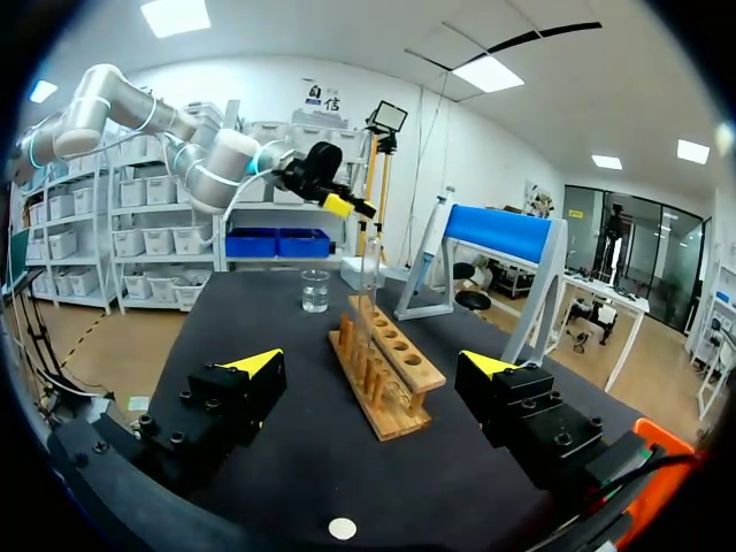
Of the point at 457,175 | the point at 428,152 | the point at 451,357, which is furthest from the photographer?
the point at 457,175

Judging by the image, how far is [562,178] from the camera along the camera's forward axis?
4.205 metres

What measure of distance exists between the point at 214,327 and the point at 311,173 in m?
0.353

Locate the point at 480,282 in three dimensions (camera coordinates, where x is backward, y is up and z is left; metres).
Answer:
(-2.804, -0.176, -1.326)

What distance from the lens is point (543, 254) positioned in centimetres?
27.4

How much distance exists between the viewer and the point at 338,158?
423 millimetres

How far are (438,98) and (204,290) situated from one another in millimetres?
3297

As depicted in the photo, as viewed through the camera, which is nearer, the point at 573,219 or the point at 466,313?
the point at 466,313

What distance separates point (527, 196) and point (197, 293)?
4.959 m

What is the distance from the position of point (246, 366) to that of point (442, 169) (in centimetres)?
318.5

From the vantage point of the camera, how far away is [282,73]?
5.837 feet

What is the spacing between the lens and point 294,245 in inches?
70.86

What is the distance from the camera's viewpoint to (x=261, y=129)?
4.883 ft

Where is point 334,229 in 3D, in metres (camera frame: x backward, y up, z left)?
(-2.501, 0.405, 0.408)

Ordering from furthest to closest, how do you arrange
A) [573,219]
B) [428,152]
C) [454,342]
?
[573,219], [428,152], [454,342]

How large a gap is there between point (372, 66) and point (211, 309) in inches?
112.01

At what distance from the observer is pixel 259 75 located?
1691 millimetres

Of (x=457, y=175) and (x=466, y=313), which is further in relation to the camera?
(x=457, y=175)

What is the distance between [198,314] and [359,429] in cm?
42.1

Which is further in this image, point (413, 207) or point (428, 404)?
point (413, 207)

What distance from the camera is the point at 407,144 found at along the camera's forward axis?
2.553 metres

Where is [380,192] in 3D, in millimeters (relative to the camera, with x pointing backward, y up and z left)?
(-2560, 822, -76)

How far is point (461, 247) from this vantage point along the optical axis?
307.1 cm
